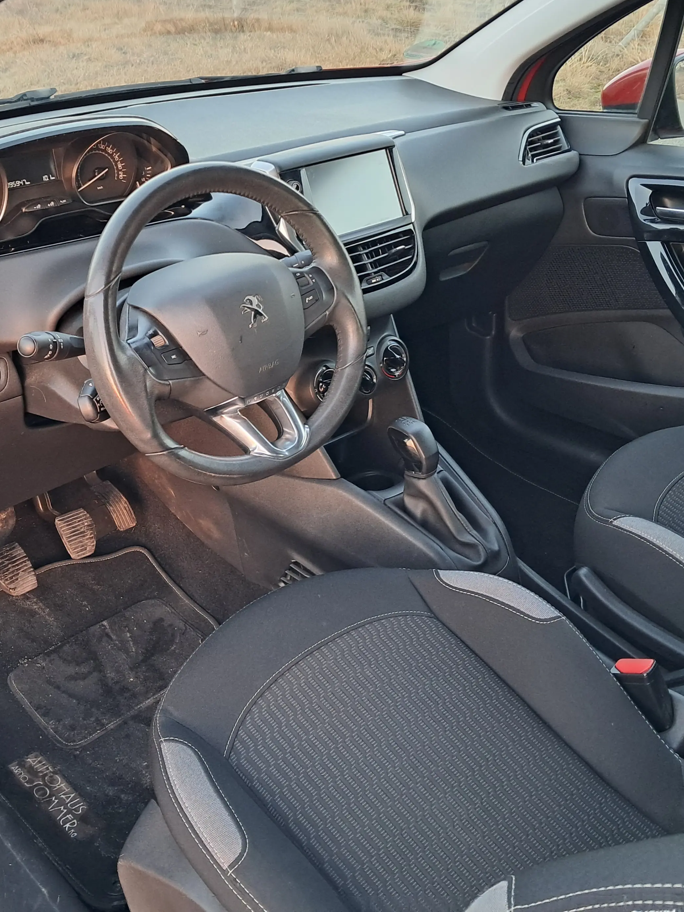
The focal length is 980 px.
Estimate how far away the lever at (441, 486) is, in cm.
136.1
